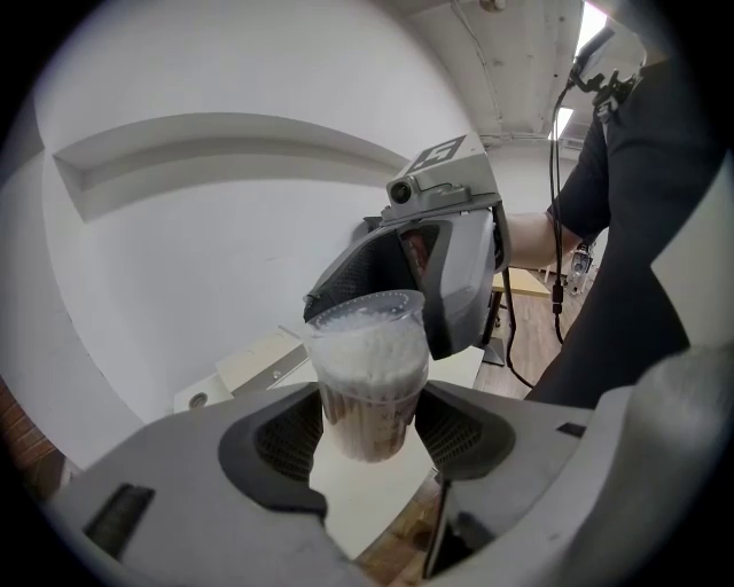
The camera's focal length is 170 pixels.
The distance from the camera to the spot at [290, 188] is 58 cm.
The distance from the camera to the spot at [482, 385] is 101 cm.
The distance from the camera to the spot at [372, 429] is 7 cm.
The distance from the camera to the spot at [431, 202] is 12 cm.
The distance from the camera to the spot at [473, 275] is 6 cm.
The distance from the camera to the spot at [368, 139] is 60 cm.
